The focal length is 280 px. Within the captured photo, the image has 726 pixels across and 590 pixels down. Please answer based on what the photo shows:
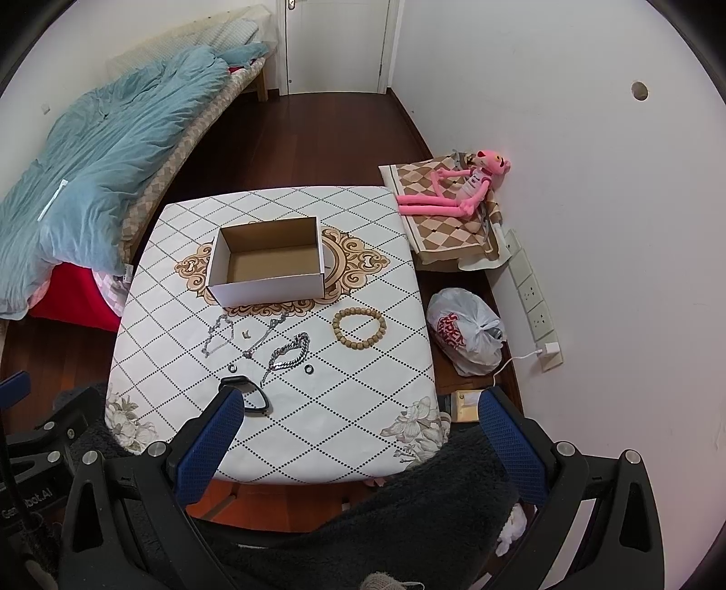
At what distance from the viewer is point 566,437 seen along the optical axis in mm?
534

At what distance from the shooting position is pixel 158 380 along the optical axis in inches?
14.31

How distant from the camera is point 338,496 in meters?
0.672

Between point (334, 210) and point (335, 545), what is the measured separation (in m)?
0.581

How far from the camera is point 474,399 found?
738mm

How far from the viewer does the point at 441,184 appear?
0.956 meters

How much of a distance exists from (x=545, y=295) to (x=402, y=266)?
46.1cm

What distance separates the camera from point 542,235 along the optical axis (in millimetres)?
639

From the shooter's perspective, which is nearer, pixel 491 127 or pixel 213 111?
pixel 491 127

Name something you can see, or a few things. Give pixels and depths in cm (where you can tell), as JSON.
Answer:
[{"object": "pink plush toy", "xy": [458, 190]}, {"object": "empty white cardboard box", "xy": [267, 260], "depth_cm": 48.2}, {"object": "silver chain bracelet", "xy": [290, 351]}, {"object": "black band", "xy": [254, 399]}, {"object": "wooden bead bracelet", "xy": [359, 327]}, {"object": "white plastic bag", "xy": [467, 335], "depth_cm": 74.1}]

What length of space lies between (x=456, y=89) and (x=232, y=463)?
4.825 ft

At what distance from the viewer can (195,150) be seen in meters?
1.400

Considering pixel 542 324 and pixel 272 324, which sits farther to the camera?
pixel 542 324

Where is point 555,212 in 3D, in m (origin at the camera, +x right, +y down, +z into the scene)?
(0.506, -0.251, 0.569)

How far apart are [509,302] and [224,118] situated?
2.306m

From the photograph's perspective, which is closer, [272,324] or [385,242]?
[272,324]

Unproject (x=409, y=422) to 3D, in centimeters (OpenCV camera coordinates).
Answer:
(7.0, 16.4, 37.5)

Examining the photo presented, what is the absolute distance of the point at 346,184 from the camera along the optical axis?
50.34 inches
